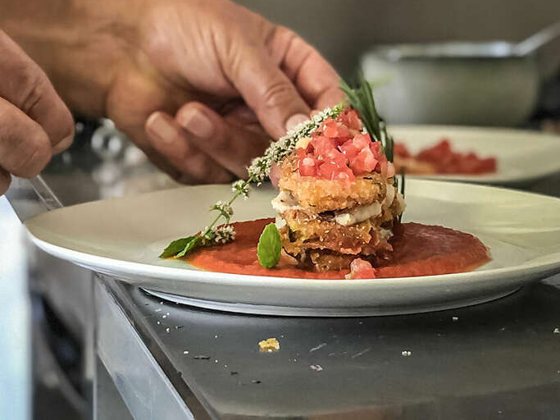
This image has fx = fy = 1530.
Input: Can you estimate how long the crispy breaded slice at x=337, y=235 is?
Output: approximately 5.6 centimeters
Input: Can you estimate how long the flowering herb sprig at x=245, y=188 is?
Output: approximately 12.0 centimeters
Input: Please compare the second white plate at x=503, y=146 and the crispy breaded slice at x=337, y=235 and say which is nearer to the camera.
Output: the crispy breaded slice
